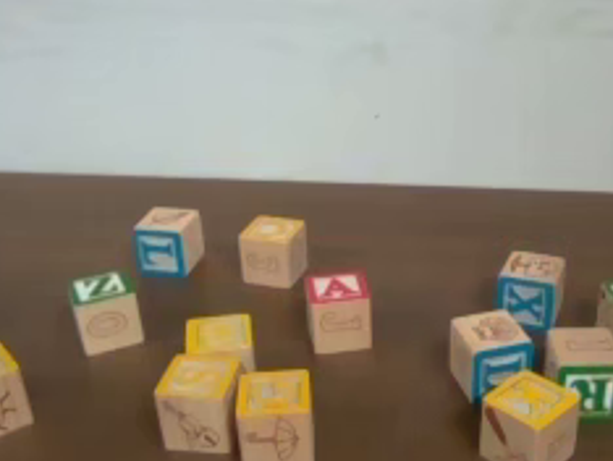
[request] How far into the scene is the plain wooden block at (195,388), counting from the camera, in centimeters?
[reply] 36.5 centimeters
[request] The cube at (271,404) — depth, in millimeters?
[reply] 355 millimeters
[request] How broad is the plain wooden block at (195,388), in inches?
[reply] 1.3 inches
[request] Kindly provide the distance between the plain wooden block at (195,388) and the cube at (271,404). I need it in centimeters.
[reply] 3.6 centimeters
